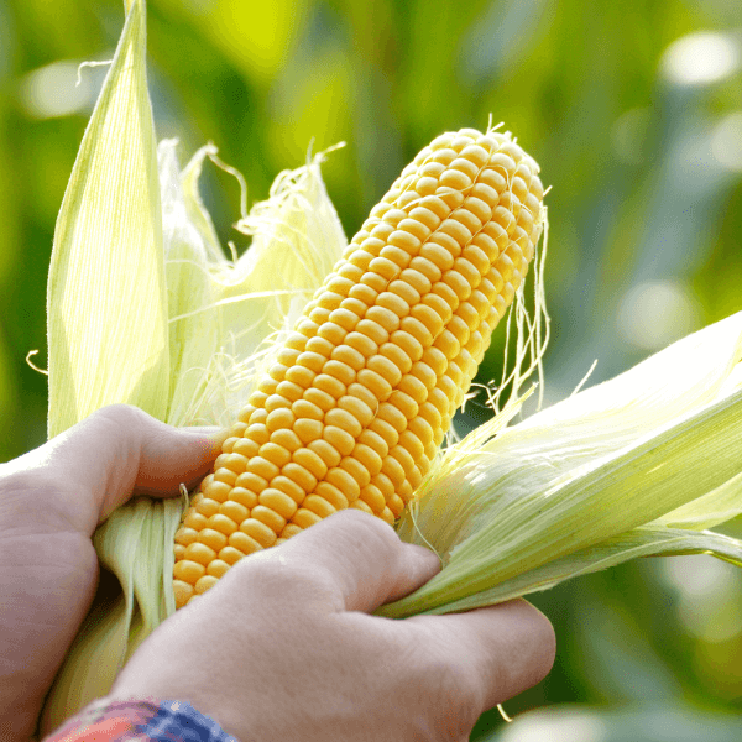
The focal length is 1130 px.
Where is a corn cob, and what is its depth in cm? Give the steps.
Position in the image: (374, 359)
Edges: (184, 604), (522, 151)
Apparent span = √((522 − 184)² + (604 − 151)²) = 565 px
True span ≈ 16.0 cm
Depth = focal length × true span ÷ apparent span = 1130 × 16.0 ÷ 565 = 32.0 cm
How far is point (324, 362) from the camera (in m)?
0.318
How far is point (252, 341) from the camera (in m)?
0.398
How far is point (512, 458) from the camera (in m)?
0.336
